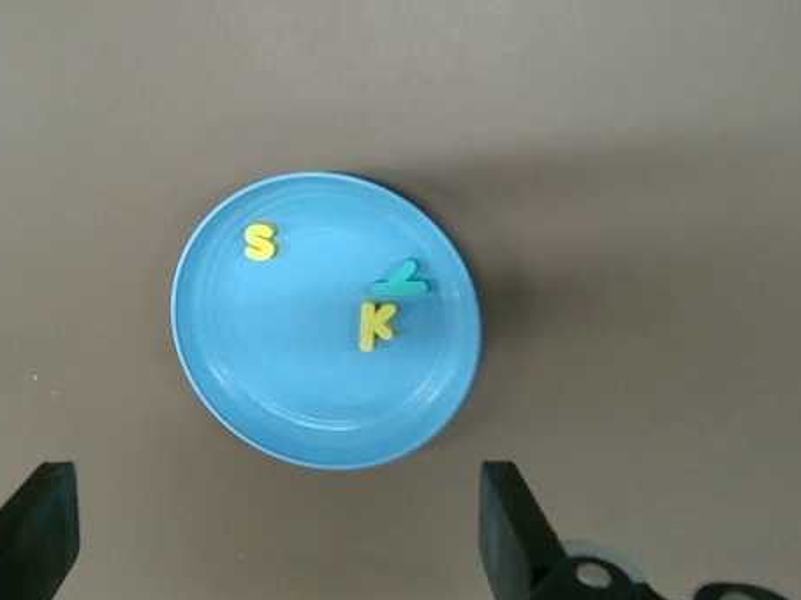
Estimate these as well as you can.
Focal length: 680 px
The axial distance from the jaws to the blue plate at (x=270, y=335) is 0.288 m.
The blue plate at (x=270, y=335) is positioned to the gripper's left.
